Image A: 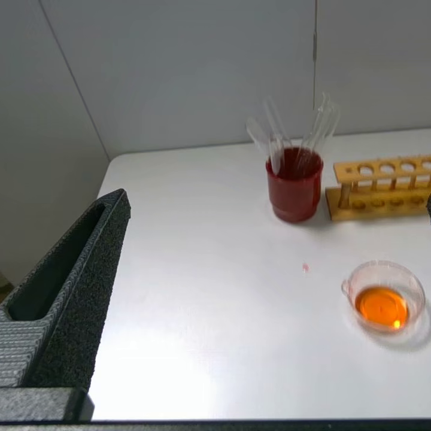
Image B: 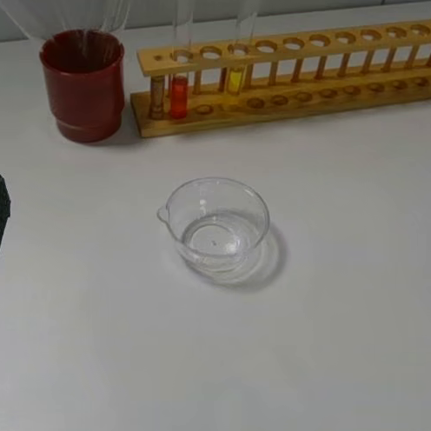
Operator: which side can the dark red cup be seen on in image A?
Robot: Right.
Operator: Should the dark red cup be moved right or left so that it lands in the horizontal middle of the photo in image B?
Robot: Right.
